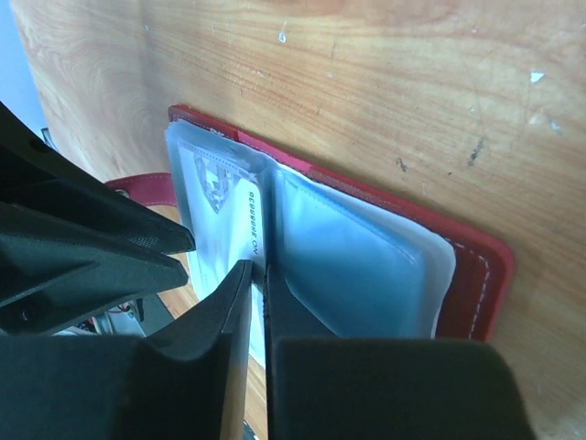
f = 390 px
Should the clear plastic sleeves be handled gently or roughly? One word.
Gently
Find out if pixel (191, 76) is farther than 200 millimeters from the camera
no
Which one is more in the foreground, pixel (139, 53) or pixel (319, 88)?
pixel (319, 88)
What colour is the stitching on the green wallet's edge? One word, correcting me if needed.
Red
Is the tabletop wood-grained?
Yes, it has wood grain.
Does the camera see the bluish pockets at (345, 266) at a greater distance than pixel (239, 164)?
no
